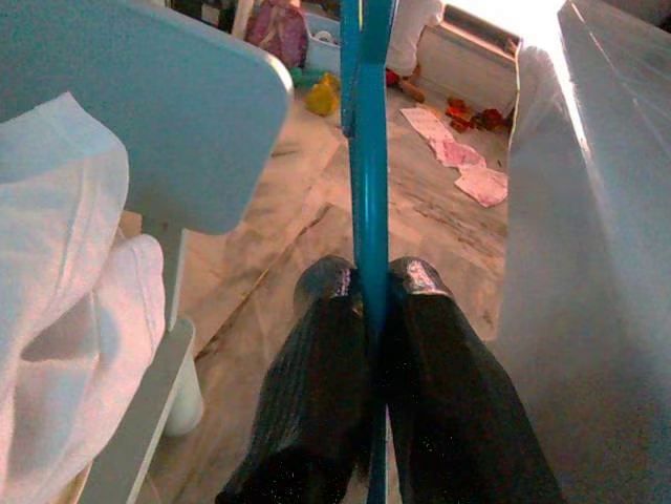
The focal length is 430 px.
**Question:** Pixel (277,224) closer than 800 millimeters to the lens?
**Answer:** no

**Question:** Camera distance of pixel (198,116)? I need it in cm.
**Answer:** Around 35.8 centimeters.

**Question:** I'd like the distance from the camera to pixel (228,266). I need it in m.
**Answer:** I'd estimate 1.001 meters.

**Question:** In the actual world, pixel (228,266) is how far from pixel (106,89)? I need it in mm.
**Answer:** Roughly 675 millimeters.

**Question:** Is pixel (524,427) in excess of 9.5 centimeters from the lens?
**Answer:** no

